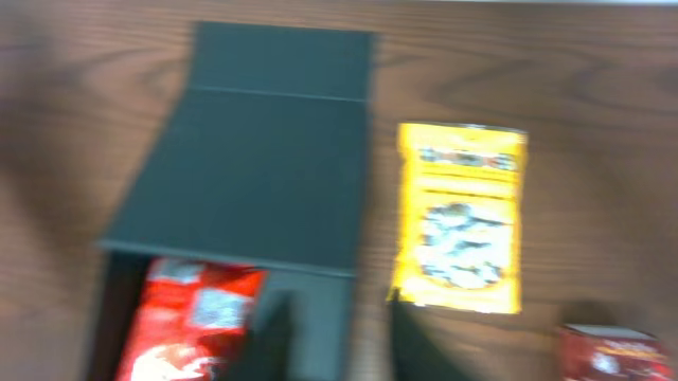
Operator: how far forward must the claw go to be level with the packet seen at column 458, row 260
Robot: About 0.200 metres
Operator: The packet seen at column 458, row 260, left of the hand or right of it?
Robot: Right
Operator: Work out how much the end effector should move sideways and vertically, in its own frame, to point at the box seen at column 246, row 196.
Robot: Left 0.080 metres, down 0.061 metres
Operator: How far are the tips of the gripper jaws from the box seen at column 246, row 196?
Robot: About 0.225 metres
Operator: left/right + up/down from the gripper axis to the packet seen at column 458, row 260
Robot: Right 0.116 metres, down 0.128 metres
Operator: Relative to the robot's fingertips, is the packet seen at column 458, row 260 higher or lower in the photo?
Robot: Higher
